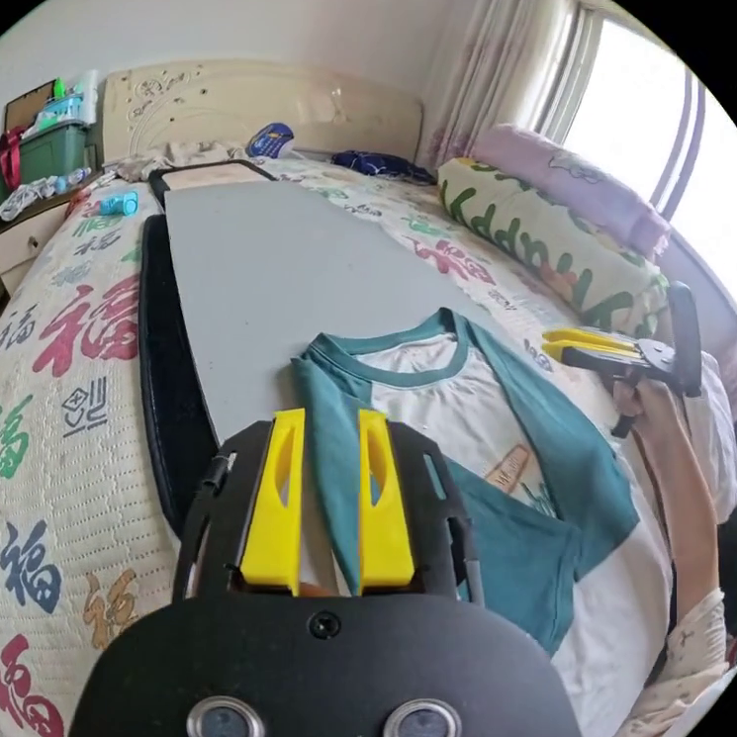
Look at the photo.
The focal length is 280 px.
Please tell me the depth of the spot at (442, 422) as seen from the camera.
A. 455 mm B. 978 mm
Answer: A
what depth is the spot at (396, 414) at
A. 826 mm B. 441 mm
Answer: B
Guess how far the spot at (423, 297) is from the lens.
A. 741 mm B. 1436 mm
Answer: A
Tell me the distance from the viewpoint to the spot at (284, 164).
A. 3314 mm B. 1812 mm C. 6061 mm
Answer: B
